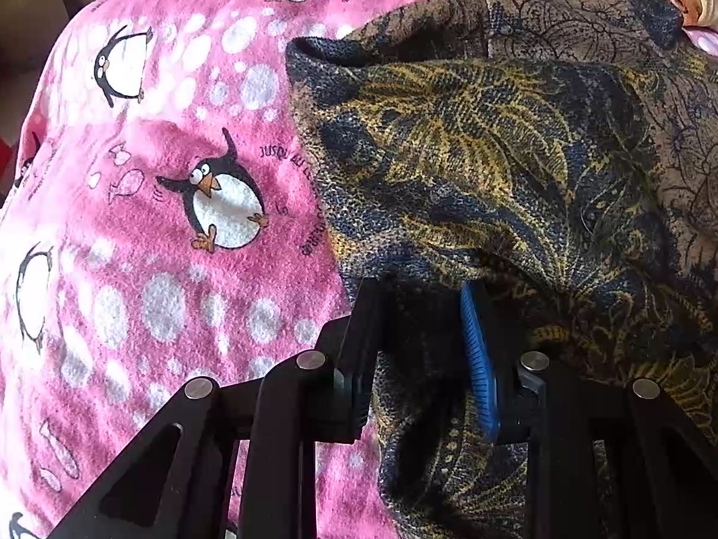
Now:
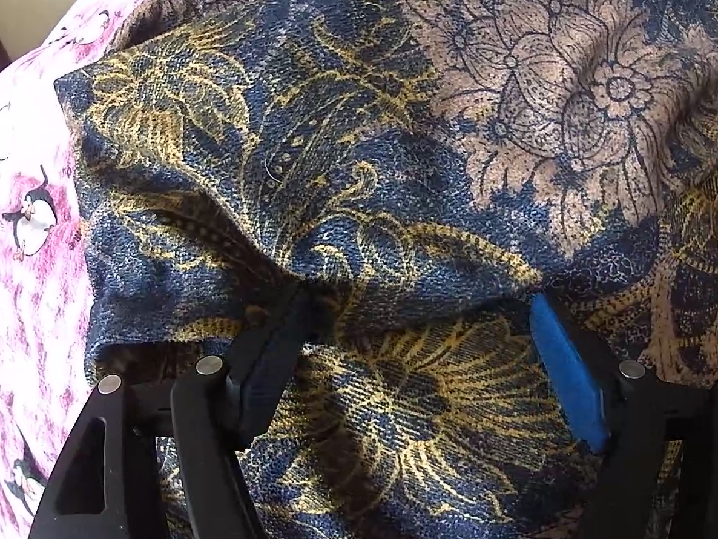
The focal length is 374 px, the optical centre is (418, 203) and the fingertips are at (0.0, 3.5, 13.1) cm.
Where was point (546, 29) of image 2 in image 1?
out of view
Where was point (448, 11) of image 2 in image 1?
[670, 118]
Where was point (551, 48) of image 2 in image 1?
out of view
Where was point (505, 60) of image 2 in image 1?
[703, 165]
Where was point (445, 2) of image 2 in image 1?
[668, 110]
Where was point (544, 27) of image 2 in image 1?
out of view
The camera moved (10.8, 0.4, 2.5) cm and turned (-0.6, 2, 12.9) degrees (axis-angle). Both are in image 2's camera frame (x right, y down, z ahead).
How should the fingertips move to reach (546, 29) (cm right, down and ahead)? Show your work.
In image 1: out of view, so can't triangulate
Estimated depth ≈ 13.8 cm
Right of the camera ≈ 5.4 cm
Down from the camera ≈ -7.3 cm
From the fingertips = (right, down, depth) − fingertips = (5.4, -7.3, 13.8) − (0.0, 3.5, 13.1) = (5.4, -10.8, 0.7) cm
Between the fingers? no
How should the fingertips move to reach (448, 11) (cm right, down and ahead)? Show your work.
In image 1: (670, 118)
Lens distortion: too large to triangulate
Estimated depth ≈ 13.6 cm
Right of the camera ≈ 1.2 cm
Down from the camera ≈ -7.7 cm
From the fingertips = (right, down, depth) − fingertips = (1.2, -7.7, 13.6) − (0.0, 3.5, 13.1) = (1.2, -11.2, 0.5) cm
Between the fingers? no
